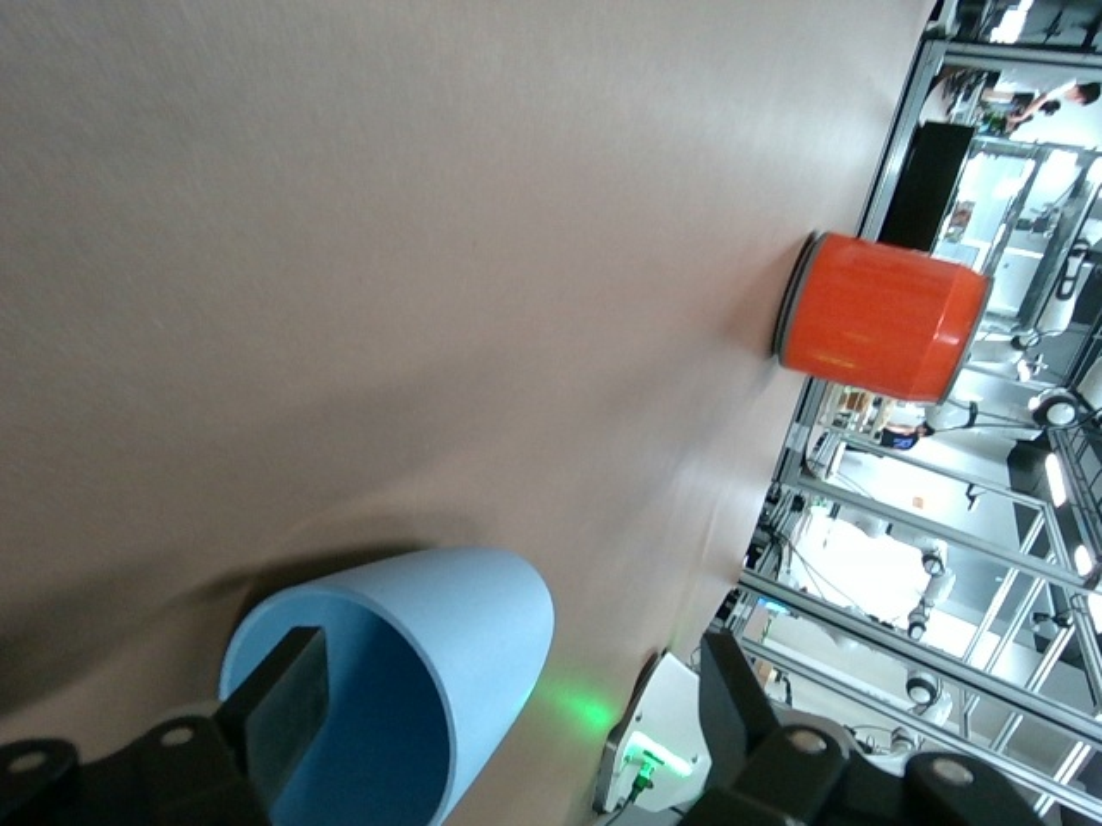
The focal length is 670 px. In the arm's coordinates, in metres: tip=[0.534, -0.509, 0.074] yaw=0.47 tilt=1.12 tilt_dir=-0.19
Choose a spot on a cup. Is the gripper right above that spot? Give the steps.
Cup: pixel (451, 661)
Where the gripper would land: (399, 608)
Error right in the picture: about 0.001 m
Error up in the picture: about -0.014 m
Picture right, in the arm's axes = (cos(yaw), sin(yaw)) = (cos(0.47), sin(0.47)) = (0.892, 0.453)
Picture up, in the arm's axes = (-sin(yaw), cos(yaw)) = (-0.453, 0.892)
Move = error right * picture right + error up * picture up = 0.001 * (0.892, 0.453) + (-0.014) * (-0.453, 0.892) = (0.007, -0.012) m
New position = tip + move = (0.534, -0.509) + (0.007, -0.012) = (0.541, -0.521) m
Distance to move = sqrt(0.007^2 + (-0.012)^2) = 0.014 m
Lined up (within 0.02 m)? 0.014 < 0.02, so yes
